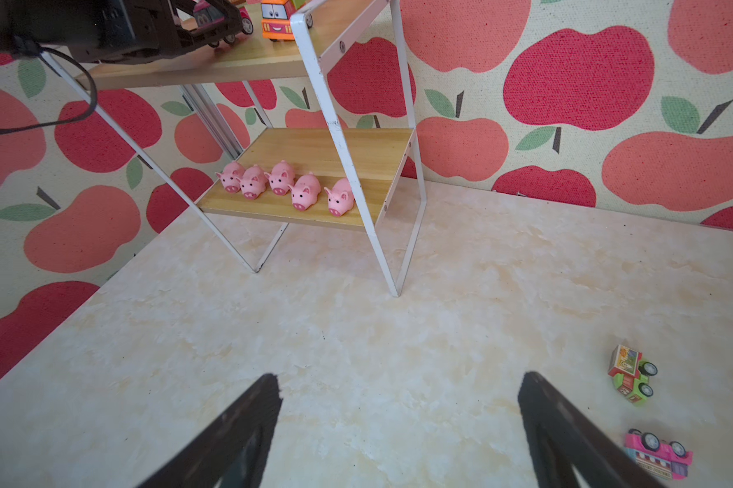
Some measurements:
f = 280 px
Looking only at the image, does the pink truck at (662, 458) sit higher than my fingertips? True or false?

False.

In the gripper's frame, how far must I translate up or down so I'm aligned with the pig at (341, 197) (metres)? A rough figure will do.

Down by 0.03 metres.

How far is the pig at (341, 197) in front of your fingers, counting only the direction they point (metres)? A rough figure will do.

0.25 metres.

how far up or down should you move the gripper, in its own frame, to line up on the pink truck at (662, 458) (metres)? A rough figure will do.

Down by 0.22 metres.

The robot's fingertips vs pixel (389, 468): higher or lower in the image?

Higher.

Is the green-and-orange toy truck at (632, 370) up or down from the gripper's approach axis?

Down.

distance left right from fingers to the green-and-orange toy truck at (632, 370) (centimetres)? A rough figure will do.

Right by 27 centimetres.

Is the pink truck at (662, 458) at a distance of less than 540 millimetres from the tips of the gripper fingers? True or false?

True.

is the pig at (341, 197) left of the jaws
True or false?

True.

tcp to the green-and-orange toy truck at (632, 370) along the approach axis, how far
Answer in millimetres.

146 millimetres.

